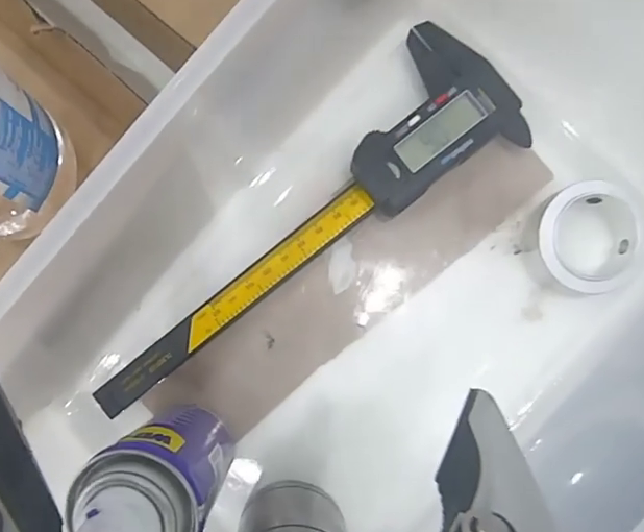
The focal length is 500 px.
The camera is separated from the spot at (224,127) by 19.9 cm.
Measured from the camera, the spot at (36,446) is 22.0 cm away.
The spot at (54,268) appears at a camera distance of 14.9 cm.
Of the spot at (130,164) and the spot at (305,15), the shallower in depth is the spot at (130,164).
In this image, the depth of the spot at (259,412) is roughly 23.2 cm.
